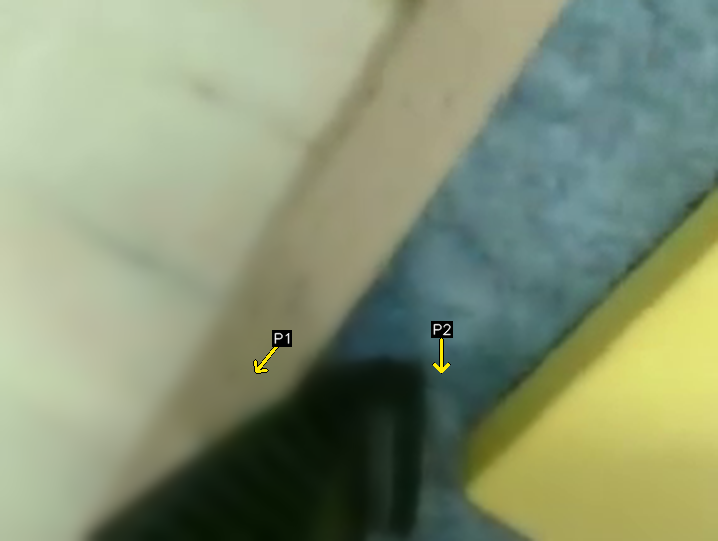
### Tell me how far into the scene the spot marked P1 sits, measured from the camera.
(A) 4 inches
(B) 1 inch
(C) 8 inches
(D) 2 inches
A

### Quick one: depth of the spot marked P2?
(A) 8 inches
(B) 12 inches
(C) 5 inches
C

